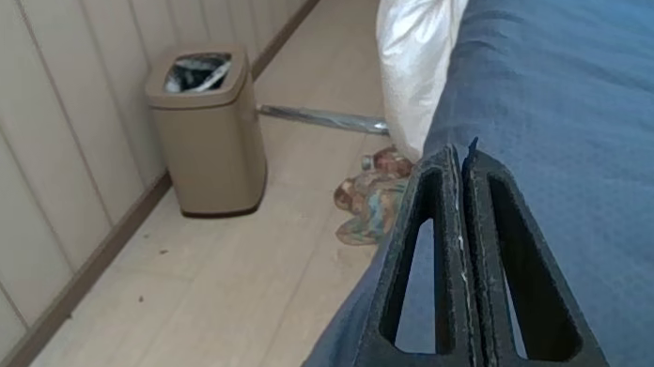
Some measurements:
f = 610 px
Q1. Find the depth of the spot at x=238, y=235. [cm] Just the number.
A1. 105.4

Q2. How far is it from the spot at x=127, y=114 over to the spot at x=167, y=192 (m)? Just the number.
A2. 0.172

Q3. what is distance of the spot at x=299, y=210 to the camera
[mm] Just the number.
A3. 1091

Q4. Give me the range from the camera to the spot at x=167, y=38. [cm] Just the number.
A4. 113.8

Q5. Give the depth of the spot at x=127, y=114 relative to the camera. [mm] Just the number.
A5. 1056

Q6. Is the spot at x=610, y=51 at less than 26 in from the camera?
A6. Yes.

